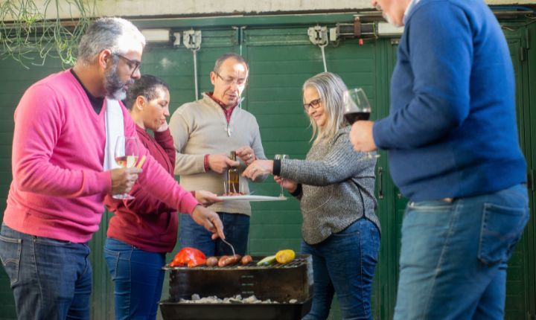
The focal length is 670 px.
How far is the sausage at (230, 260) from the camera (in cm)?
268.7
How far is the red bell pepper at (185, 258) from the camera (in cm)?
272.3
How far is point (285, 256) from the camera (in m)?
2.672
